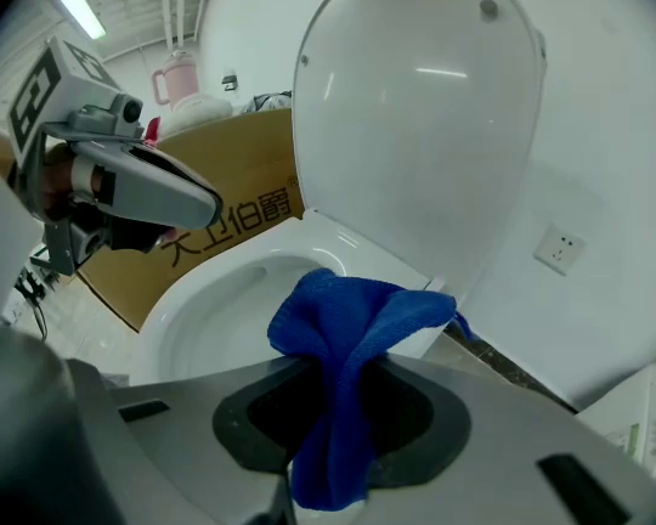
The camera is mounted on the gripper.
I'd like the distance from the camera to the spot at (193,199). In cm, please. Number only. 9.7
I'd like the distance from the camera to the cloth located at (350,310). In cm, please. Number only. 10.7
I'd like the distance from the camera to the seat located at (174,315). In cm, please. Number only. 26.2
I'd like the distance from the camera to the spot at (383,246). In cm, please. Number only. 27.5
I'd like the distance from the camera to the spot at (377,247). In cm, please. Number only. 28.0
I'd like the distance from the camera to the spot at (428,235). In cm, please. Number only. 19.8
